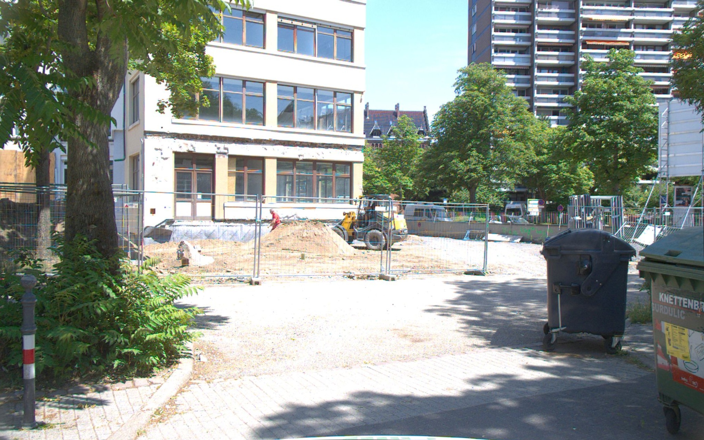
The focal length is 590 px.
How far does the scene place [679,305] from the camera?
13.4 feet

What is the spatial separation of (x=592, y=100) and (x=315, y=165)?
17.4 metres

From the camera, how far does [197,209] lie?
32.5 meters

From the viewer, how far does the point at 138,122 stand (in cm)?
3186

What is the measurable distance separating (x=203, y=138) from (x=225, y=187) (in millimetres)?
2806

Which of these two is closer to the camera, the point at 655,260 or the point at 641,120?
the point at 655,260

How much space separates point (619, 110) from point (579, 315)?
103 feet

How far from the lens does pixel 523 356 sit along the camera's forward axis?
6893mm

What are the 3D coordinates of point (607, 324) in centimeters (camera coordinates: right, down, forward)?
(296, 122, 704)

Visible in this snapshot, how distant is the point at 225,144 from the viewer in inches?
1299

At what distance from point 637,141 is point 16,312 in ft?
118

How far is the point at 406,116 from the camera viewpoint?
55851 mm

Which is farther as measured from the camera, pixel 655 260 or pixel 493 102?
pixel 493 102

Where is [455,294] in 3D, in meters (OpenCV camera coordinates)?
(2.09, 1.58, 12.61)

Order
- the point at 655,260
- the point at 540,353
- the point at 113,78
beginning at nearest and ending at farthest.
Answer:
the point at 655,260 < the point at 113,78 < the point at 540,353

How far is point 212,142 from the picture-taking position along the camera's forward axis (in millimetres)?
32730

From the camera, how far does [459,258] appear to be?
945 inches

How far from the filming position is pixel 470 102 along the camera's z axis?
45.5 m

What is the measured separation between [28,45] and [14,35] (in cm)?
13

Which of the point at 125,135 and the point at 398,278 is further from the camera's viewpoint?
the point at 125,135

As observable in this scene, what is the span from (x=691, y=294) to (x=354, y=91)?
34.2 meters

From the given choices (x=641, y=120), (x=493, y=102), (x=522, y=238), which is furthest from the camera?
(x=493, y=102)

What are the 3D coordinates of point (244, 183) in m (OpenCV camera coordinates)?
(-7.37, -2.00, 38.35)
